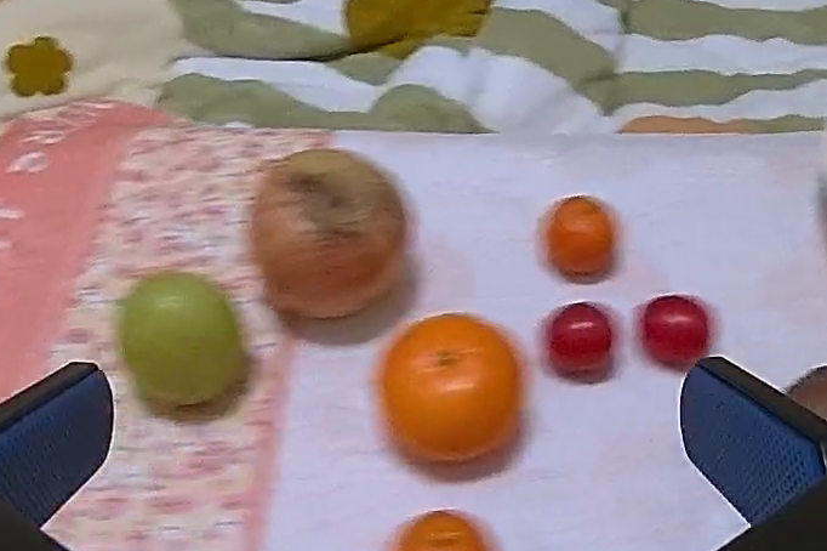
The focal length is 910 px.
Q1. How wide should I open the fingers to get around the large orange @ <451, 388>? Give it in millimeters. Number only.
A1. 55

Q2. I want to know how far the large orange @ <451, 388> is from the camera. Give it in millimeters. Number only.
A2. 324

